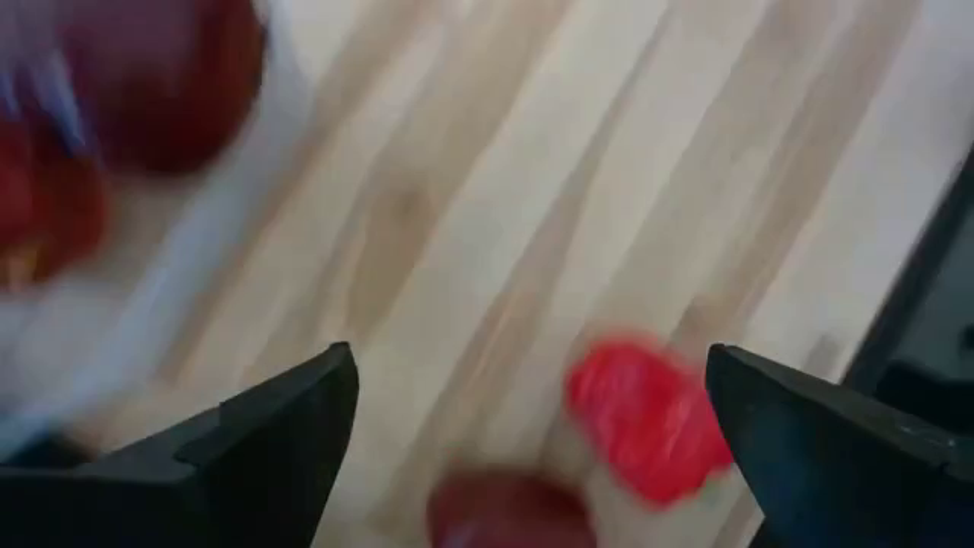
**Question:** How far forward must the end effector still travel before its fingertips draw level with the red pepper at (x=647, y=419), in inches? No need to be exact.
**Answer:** 3 inches from the fingertips.

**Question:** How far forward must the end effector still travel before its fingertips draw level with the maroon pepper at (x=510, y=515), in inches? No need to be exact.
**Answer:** 3 inches from the fingertips.

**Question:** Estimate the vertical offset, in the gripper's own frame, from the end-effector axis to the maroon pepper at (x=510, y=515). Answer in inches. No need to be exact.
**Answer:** Go 5 inches down.

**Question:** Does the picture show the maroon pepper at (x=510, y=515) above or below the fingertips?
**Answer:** The maroon pepper at (x=510, y=515) appears below the fingertips in the picture.

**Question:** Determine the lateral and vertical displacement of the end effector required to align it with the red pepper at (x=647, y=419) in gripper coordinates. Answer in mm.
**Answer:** Move 55 millimeters right and 69 millimeters down.

